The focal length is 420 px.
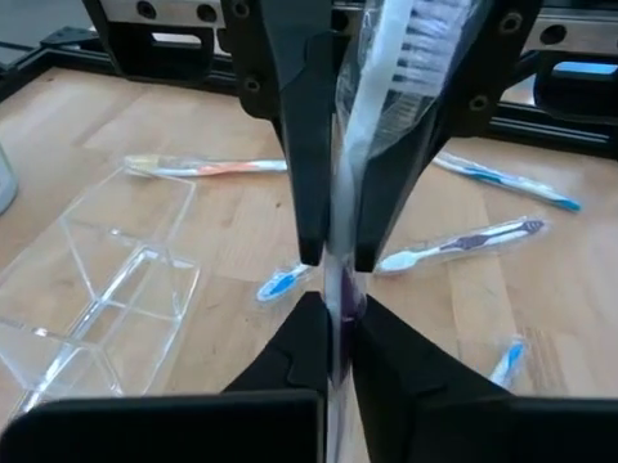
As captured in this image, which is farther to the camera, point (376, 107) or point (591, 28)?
point (591, 28)

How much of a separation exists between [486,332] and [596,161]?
332 millimetres

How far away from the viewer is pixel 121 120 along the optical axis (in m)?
0.452

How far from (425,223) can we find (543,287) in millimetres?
110

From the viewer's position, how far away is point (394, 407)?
0.216ft

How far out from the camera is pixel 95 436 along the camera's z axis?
0.036 meters

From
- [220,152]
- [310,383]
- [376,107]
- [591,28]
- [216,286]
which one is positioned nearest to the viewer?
[310,383]

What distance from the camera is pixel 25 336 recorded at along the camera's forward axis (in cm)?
26.2

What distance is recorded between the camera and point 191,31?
139mm

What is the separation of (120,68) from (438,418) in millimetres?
153

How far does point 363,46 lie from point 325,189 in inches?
1.19

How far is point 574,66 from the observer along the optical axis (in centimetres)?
13.9

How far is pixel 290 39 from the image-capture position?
0.096 metres

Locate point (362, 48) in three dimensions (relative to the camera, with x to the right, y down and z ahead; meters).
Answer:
(0.011, -0.037, 0.085)

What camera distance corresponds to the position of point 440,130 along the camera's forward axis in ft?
0.421

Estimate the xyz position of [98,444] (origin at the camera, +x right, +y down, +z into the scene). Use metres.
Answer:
(-0.019, 0.019, 0.036)

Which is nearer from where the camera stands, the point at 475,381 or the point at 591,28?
the point at 475,381

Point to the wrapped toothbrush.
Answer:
[363,153]
